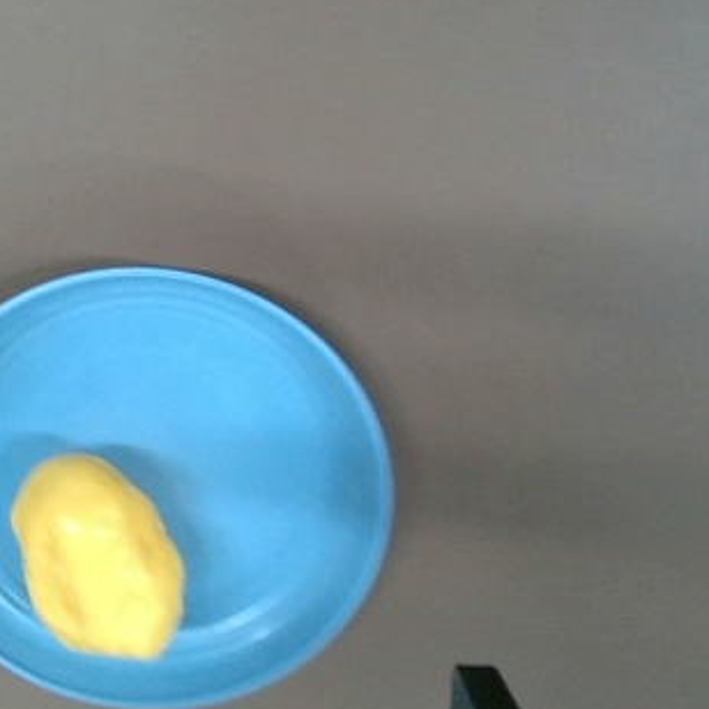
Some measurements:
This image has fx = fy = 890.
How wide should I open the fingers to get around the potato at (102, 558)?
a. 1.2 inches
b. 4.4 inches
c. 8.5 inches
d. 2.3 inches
d. 2.3 inches

